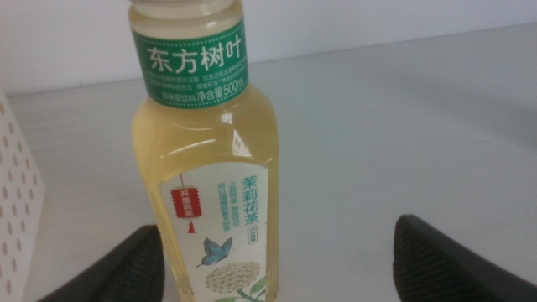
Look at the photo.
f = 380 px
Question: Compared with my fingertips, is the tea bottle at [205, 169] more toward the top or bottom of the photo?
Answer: top

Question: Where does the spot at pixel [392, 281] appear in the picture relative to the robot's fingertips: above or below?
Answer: below

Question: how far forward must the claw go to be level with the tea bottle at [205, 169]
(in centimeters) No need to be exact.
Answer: 3

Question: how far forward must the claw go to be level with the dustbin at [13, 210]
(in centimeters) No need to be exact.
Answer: 11

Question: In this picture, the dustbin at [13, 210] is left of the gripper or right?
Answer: left

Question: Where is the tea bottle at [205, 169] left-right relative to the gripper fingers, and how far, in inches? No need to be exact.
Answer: left by 1

